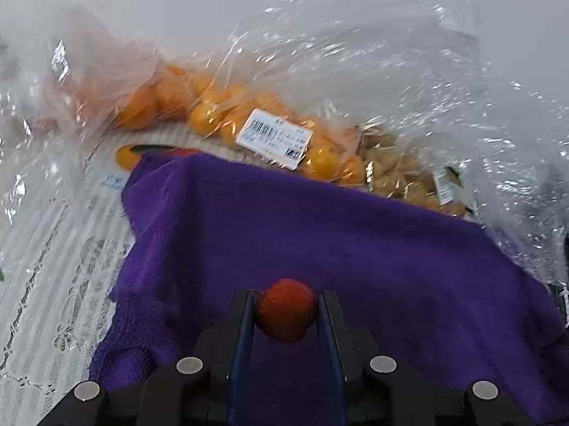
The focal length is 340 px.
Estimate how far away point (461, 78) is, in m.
0.30
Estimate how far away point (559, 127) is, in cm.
21.5
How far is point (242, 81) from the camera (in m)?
0.29
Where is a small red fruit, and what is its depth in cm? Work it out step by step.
Location: (286, 309)
Opposite edges: (260, 294), (310, 325)
Apparent size = sqrt((310 - 260)**2 + (325 - 294)**2) = 59 px
Actual size ~ 2.1 cm
Depth = focal length * actual size / apparent size = 340 * 2.1 / 59 = 12.1 cm
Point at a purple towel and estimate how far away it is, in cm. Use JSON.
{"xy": [345, 251], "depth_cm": 24.5}
